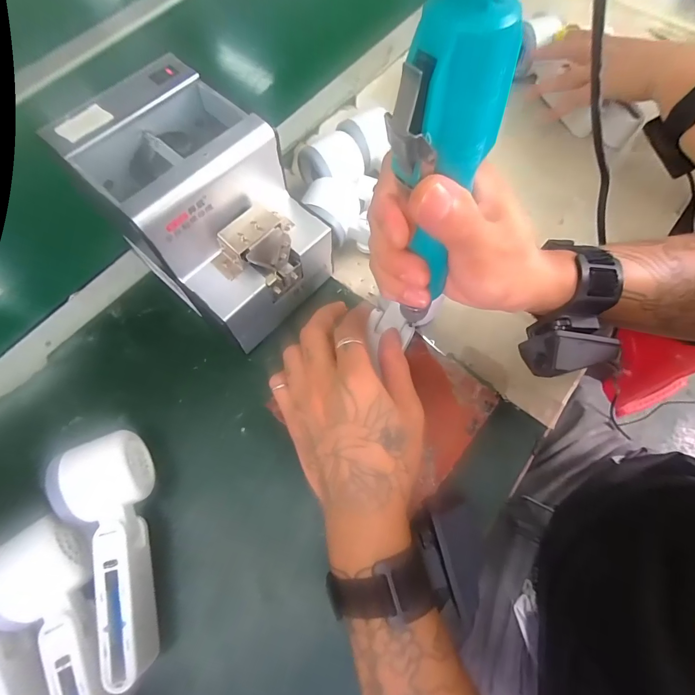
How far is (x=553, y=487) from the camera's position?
0.440 m

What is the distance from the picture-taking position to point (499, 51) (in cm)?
13.1

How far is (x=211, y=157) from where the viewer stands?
27.1 centimetres

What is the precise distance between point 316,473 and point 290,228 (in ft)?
0.654

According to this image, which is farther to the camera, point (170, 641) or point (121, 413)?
point (121, 413)

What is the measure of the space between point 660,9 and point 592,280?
62.7 centimetres

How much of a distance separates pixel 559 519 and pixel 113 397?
18.49 inches

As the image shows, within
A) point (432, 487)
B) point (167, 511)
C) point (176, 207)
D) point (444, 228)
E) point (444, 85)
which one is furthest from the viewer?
point (167, 511)

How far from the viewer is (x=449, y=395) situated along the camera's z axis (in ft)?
1.029

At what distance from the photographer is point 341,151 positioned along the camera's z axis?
39.9 cm

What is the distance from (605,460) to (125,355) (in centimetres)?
53.6

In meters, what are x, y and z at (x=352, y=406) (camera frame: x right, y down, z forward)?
(0.003, 0.038, 0.246)

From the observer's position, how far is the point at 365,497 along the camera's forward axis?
0.242m

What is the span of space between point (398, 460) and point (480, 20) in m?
0.217

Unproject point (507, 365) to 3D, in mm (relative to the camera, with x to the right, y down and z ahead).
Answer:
(153, 17, 366)

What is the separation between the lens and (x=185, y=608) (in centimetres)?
30.0

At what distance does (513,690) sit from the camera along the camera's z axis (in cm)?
38.9

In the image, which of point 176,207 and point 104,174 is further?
point 104,174

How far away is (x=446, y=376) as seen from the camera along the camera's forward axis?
32.0 cm

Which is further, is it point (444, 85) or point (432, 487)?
point (432, 487)

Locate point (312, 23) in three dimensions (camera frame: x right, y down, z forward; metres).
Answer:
(-0.089, -0.819, 0.968)

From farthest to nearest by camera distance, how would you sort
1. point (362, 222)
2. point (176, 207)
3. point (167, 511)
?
1. point (362, 222)
2. point (167, 511)
3. point (176, 207)

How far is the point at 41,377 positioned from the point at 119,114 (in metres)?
0.234
